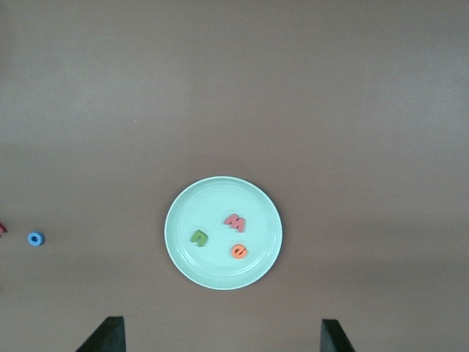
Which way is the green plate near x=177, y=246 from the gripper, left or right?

left

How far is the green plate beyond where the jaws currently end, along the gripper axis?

0.413 m

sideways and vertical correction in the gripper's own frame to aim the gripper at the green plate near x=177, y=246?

left 0.108 m, then down 0.060 m

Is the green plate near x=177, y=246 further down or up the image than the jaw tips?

up

